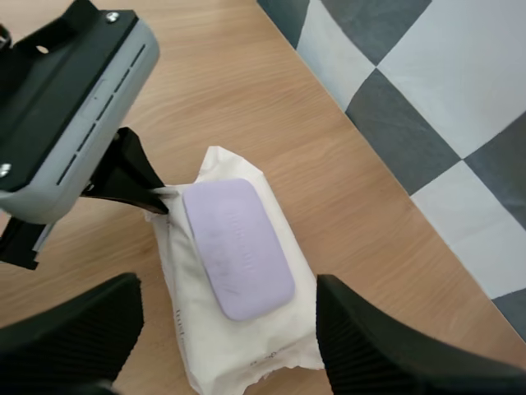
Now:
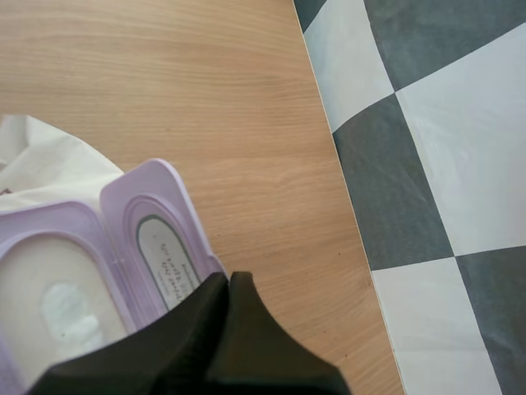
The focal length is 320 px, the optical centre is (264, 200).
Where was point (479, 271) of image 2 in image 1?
[481, 161]
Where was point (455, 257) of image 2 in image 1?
[463, 159]
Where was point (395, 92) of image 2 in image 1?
[376, 67]
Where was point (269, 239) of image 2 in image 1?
[328, 195]
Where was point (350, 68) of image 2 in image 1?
[339, 63]
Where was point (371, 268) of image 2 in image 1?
[409, 194]
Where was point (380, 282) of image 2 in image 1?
[419, 201]
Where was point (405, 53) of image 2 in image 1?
[372, 39]
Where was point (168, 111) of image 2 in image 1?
[235, 138]
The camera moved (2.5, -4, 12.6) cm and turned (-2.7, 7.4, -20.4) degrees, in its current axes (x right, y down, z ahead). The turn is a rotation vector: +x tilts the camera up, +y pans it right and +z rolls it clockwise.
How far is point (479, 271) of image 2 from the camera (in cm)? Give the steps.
In image 1: (481, 161)
Lens distortion: small
Corrected for the turn = (481, 161) rotated by (2.7, -7.4, 20.4) degrees = (429, 215)
Shift in y = 215 - 271 = -56 px
Pixels from centre = 215 - 200 = 15 px
Depth = (focal length * move down - pixels from centre * move ahead) / shift = (320 * (-4) - 15 * 12.6) / (-56) = (-1280 - 189) / (-56) = -1469 / (-56) = 26.2 cm
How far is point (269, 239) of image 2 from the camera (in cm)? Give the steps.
In image 1: (328, 195)
Lens distortion: small
Corrected for the turn = (328, 195) rotated by (2.7, -7.4, 20.4) degrees = (287, 195)
Shift in y = 195 - 239 = -44 px
Pixels from centre = 195 - 200 = -5 px
Depth = (focal length * move down - pixels from centre * move ahead) / shift = (320 * (-4) - (-5) * 12.6) / (-44) = (-1280 - (-63)) / (-44) = -1217 / (-44) = 27.7 cm
